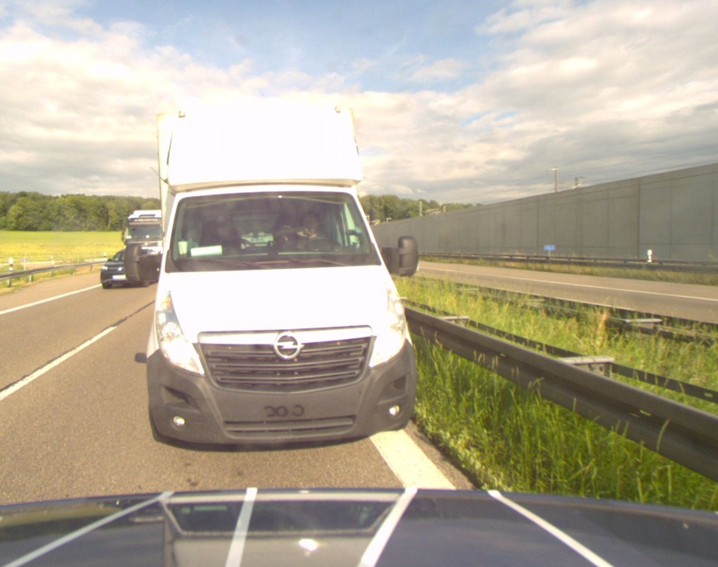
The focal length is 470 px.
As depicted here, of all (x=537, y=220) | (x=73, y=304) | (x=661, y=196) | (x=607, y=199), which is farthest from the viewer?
(x=537, y=220)

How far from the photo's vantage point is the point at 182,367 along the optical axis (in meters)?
2.89

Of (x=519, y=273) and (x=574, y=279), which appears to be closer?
(x=574, y=279)

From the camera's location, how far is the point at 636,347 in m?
5.78

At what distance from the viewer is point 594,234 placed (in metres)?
37.8

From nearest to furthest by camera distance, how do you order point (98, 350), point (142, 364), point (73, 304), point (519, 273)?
point (142, 364), point (98, 350), point (73, 304), point (519, 273)

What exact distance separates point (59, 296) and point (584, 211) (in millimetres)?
35727

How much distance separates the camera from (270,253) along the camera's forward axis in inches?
181

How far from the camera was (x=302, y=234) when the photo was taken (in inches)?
191

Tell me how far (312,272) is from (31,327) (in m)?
9.24

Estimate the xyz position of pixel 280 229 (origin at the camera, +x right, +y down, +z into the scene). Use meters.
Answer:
(-0.89, -0.59, 5.03)

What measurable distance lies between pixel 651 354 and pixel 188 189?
4266mm

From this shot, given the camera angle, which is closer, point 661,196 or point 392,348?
point 392,348

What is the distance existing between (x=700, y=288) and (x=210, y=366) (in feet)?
76.0

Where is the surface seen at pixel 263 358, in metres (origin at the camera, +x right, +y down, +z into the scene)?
(-0.64, 0.48, 2.96)

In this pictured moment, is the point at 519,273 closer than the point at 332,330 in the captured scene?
No

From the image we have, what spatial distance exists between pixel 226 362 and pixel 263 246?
2.44m

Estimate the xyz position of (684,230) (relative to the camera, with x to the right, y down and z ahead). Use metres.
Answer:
(17.46, -3.14, 31.23)

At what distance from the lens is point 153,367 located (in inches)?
119

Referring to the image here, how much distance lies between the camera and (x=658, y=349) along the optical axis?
5.64 metres

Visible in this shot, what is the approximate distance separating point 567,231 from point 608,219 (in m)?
4.11

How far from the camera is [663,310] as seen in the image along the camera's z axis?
45.5 ft

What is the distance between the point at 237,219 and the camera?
4193 mm
